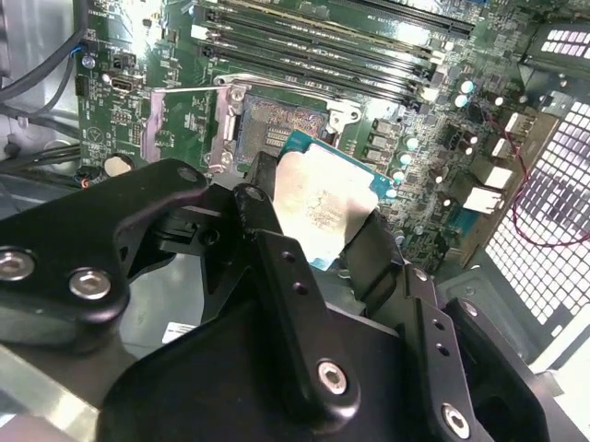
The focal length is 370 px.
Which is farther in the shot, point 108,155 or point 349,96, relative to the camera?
point 108,155

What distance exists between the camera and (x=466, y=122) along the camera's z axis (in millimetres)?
259

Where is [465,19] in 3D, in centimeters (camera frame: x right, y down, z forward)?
(10.8, -12.5, 22.7)

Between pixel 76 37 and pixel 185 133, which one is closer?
pixel 76 37

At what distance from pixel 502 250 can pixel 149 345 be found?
23.5cm

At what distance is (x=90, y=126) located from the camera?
26.3 cm

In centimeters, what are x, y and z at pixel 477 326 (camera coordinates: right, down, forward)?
(5.3, 3.1, 10.5)

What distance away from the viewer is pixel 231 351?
2.61 inches

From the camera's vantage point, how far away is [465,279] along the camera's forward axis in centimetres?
26.2

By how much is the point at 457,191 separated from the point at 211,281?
227 mm

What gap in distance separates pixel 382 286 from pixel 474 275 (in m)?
0.168

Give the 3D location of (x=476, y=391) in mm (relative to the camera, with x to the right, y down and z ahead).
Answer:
(50, 47, 98)

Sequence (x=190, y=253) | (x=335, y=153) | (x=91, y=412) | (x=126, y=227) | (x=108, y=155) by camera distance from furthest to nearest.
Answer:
(x=108, y=155) > (x=335, y=153) > (x=190, y=253) > (x=126, y=227) > (x=91, y=412)

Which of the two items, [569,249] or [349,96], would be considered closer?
[569,249]

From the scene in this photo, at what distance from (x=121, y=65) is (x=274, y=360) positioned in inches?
9.49

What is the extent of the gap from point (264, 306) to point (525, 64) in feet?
0.845

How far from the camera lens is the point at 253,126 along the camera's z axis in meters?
0.259

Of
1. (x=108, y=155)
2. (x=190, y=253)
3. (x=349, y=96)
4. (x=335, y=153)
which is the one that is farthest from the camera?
(x=108, y=155)

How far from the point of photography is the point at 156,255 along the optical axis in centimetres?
9.9

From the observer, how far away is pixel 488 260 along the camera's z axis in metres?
0.263

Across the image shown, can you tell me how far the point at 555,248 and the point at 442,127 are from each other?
10.8 centimetres

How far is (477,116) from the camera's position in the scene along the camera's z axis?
0.255 m

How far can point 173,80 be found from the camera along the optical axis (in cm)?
24.7
